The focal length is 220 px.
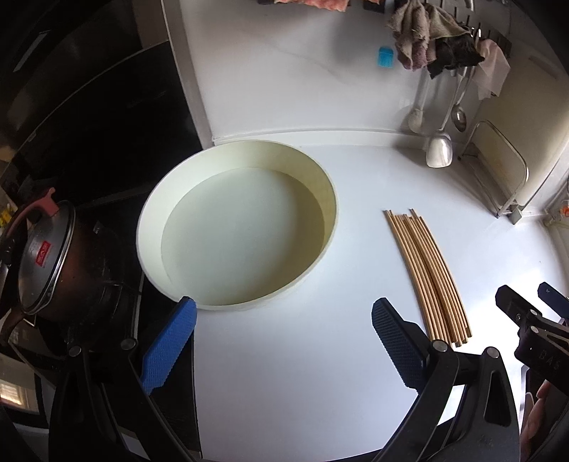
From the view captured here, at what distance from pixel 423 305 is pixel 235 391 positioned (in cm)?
28.2

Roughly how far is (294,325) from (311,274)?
7.6 centimetres

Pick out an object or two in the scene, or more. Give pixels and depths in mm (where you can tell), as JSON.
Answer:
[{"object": "round cream basin", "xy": [238, 222], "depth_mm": 324}, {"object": "lid", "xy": [46, 256]}]

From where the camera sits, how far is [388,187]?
387 mm

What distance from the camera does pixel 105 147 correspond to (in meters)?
0.30

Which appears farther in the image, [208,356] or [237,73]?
[237,73]

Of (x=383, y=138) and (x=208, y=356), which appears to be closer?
(x=208, y=356)

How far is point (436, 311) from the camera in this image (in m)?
0.25

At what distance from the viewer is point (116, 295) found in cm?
26.7

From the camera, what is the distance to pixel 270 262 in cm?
28.7

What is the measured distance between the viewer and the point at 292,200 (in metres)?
0.34

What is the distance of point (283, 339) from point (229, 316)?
7.9cm

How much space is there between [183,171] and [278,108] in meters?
0.23

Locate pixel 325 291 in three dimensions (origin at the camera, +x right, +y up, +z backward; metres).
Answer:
(0.057, -0.074, -0.288)

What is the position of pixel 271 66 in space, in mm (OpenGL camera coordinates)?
(-24, 312, -310)

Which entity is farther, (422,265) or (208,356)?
(422,265)

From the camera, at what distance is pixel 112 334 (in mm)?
248

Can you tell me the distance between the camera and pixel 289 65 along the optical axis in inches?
12.24
